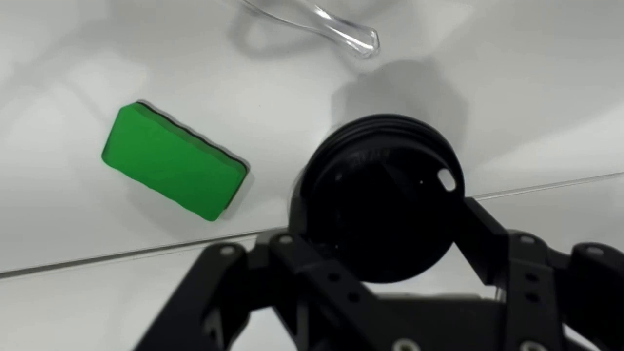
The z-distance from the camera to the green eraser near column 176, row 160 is 28 centimetres.
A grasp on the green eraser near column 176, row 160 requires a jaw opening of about 6 centimetres.
